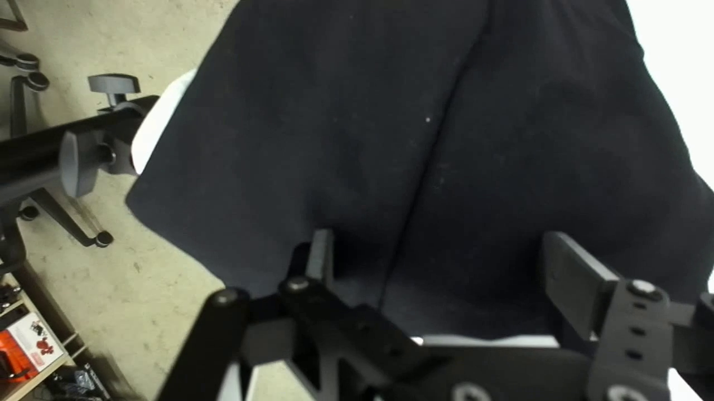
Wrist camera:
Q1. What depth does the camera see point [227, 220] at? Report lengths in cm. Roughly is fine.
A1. Estimated at 17cm.

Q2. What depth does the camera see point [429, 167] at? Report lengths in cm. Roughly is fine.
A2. Estimated at 15cm.

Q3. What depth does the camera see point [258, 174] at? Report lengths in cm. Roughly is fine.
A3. Estimated at 16cm.

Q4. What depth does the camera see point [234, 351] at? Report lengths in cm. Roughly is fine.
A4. Estimated at 9cm.

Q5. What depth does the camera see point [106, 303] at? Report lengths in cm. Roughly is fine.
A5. Estimated at 204cm.

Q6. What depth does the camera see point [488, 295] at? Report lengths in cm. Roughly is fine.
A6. Estimated at 15cm.

